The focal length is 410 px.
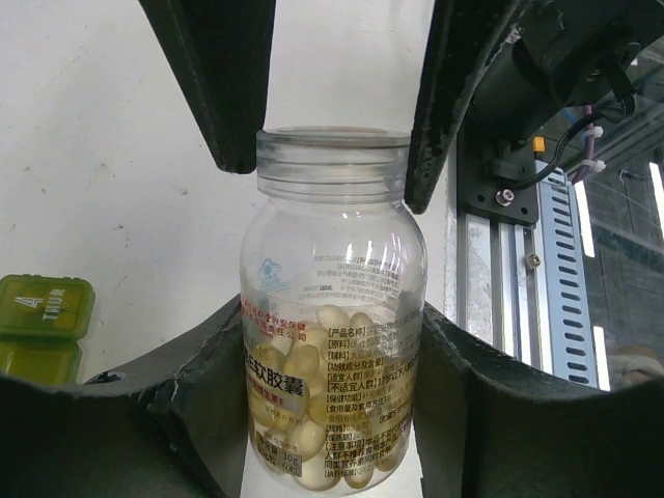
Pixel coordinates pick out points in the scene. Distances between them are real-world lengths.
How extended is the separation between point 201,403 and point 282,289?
2.9 centimetres

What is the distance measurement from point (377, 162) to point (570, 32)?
0.754ft

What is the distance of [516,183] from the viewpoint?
12.90 inches

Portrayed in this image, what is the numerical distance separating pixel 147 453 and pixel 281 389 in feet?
0.13

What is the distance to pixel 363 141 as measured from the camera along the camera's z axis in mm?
85

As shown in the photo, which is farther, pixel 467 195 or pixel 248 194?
pixel 467 195

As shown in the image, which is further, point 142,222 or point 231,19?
point 142,222

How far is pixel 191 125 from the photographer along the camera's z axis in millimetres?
275

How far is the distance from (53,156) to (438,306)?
10.33 inches

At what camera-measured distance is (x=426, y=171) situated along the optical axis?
8.2 centimetres

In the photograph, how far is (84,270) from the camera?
225mm

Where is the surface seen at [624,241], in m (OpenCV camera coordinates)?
(0.258, -0.011, 0.356)

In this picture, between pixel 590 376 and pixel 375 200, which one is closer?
pixel 375 200

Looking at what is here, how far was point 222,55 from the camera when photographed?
0.08 meters

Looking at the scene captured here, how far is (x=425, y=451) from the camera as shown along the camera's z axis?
0.11m

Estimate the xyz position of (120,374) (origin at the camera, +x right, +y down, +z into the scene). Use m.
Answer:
(-0.039, 0.022, 0.074)

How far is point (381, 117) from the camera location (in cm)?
32.5
